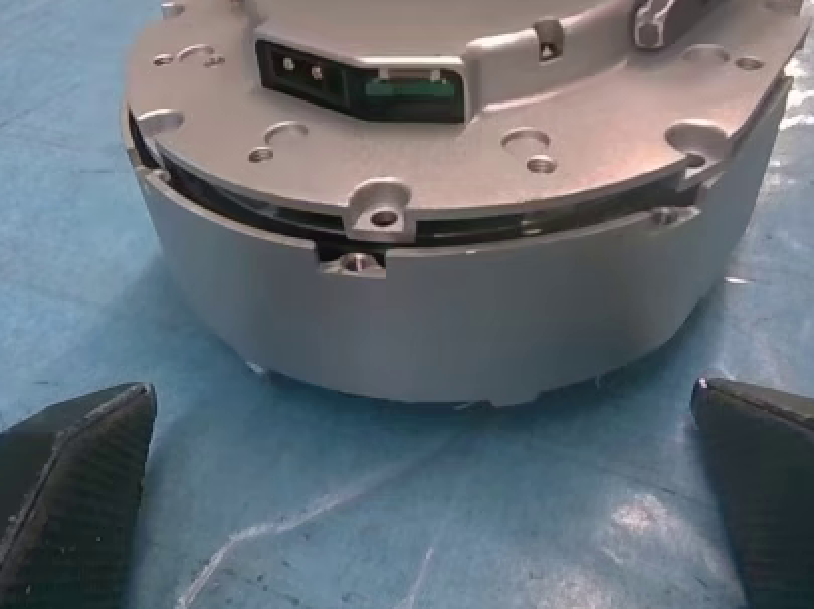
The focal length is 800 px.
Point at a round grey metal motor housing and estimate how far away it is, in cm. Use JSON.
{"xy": [429, 187], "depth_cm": 8.0}
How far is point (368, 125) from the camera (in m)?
0.091
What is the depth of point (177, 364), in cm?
12.5
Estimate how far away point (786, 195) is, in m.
0.136
